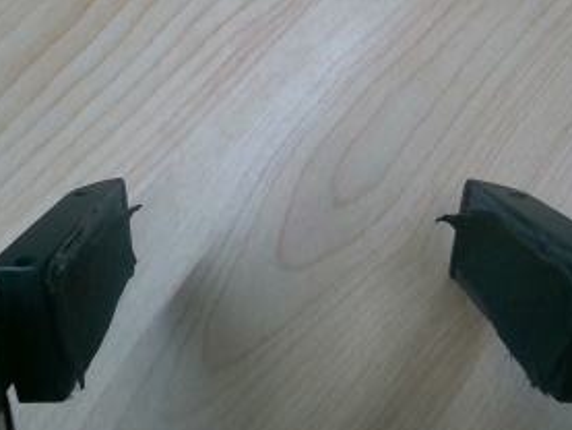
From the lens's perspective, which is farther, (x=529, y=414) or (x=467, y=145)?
(x=467, y=145)

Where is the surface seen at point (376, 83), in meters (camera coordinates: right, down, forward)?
(0.026, -0.038, 0.132)

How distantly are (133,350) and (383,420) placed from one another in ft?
0.206

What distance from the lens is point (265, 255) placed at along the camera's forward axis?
0.118 m

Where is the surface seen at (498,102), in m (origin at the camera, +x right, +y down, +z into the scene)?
(0.059, -0.031, 0.127)

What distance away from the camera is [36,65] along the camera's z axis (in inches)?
5.81

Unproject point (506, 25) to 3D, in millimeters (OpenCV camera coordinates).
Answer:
(65, -56, 135)

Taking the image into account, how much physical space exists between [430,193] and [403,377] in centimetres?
4.7

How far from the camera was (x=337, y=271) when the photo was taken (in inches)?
4.52

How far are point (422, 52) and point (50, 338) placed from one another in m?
0.122

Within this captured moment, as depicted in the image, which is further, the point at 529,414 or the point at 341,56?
the point at 341,56

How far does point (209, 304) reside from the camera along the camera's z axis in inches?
4.51

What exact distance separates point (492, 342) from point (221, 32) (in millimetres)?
119

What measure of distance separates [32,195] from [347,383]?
105 mm

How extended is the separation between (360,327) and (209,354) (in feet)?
0.124

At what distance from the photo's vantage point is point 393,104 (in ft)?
0.426

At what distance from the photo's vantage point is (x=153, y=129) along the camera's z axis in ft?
0.440

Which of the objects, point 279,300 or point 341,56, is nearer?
point 279,300

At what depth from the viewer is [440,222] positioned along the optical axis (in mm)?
117

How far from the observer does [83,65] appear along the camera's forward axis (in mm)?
146

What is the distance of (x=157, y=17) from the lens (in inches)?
5.88
